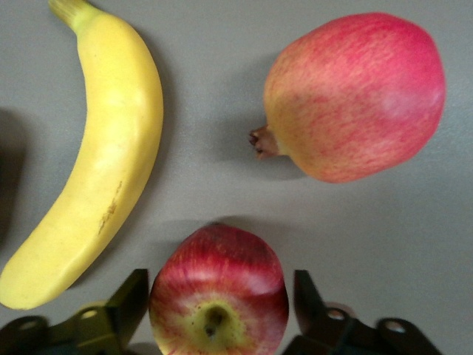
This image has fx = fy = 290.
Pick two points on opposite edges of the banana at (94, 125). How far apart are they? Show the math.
True size ≈ 16.0 cm
Opposite edges: (65, 289), (114, 16)
Apparent size = √((114 − 65)² + (289 − 16)²) = 277 px
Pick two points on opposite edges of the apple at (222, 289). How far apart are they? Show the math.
True size ≈ 6.3 cm
Opposite edges: (151, 289), (285, 289)
Apparent size = 285 − 151 = 134 px
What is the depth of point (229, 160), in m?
0.180
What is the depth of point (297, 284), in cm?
14.4
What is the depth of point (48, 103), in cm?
18.2
